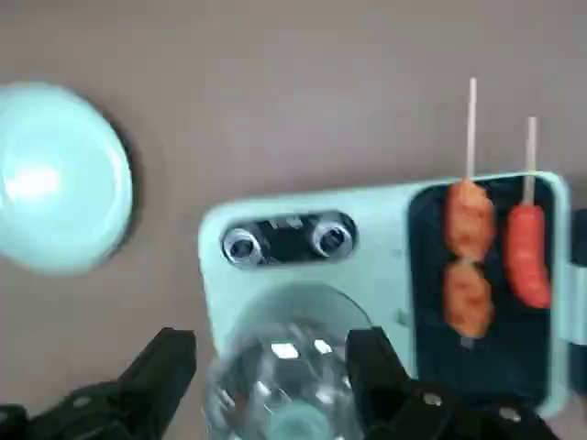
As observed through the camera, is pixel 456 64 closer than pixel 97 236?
Yes

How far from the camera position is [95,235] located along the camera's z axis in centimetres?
40.7

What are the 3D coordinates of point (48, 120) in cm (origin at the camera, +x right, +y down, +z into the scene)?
(-27.2, -11.4, 38.5)

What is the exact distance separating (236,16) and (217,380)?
13.58 inches

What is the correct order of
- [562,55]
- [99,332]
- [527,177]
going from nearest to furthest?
[527,177] → [562,55] → [99,332]

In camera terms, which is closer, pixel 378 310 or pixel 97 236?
pixel 378 310

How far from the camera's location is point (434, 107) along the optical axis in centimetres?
36.5

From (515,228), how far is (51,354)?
0.548 meters

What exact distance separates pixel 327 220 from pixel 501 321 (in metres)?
0.194

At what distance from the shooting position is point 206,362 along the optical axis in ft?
1.428

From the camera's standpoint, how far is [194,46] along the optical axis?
371 mm

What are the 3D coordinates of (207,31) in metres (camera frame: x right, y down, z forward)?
(-0.092, -0.201, 0.367)

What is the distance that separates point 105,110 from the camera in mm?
389

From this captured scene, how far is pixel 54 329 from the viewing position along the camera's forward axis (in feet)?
1.451

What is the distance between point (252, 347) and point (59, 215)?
0.304m

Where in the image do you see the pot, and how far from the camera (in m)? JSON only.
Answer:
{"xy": [293, 375], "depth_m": 0.254}

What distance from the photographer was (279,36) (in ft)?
1.191

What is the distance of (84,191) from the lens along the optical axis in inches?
15.87
